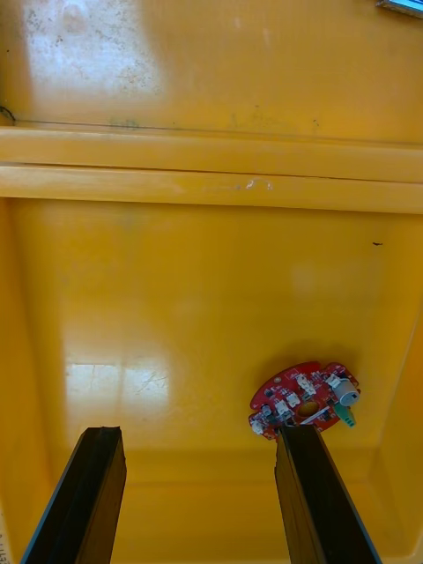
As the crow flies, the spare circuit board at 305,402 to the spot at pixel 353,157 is 19.8 cm.
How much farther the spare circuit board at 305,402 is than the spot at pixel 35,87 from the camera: 7.6 cm.
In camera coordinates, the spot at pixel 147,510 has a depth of 30.5 cm.
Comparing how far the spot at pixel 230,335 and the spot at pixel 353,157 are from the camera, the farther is the spot at pixel 230,335.
